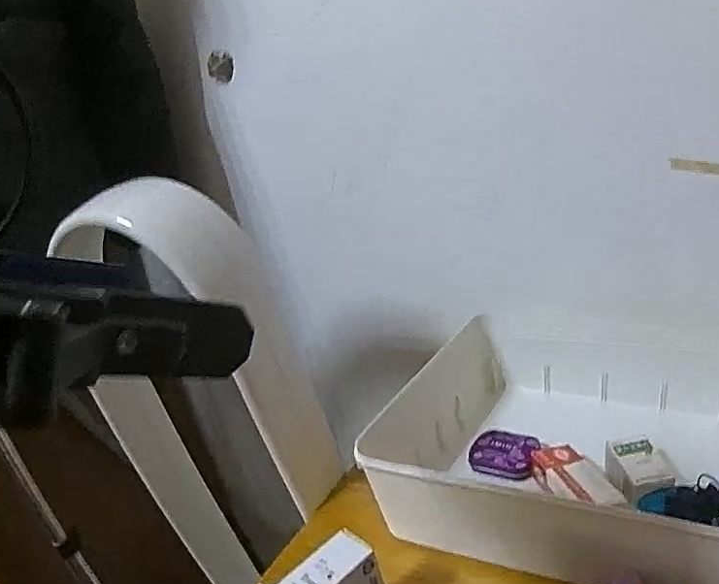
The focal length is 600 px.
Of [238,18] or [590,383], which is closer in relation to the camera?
[590,383]

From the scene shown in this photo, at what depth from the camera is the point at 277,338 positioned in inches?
18.36

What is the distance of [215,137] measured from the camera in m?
0.728

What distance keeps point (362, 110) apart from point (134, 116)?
28.5 cm

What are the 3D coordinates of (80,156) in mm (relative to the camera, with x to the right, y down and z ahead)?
(-332, -176, 645)

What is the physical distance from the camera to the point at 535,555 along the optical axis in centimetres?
36.3

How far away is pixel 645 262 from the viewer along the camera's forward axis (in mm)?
488

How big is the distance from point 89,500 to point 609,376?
635mm

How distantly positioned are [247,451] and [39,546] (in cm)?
38.0

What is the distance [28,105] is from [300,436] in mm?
484

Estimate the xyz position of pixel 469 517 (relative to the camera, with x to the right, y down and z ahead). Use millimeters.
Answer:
(73, 153, 380)

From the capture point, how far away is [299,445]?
1.598 ft

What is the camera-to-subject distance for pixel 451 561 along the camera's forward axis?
409 mm

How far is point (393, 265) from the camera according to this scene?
65.1cm

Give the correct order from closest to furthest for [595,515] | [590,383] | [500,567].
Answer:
[595,515], [500,567], [590,383]

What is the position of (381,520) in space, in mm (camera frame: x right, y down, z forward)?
(16, 187, 468)

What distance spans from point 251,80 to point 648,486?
58.9 centimetres

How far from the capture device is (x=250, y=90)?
2.197 ft

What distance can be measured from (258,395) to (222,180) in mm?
390

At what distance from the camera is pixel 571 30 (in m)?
0.452

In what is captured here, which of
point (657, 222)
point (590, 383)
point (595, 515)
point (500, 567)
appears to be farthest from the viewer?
point (590, 383)

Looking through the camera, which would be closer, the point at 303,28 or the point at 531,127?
the point at 531,127

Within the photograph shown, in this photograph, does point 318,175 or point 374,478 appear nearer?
point 374,478
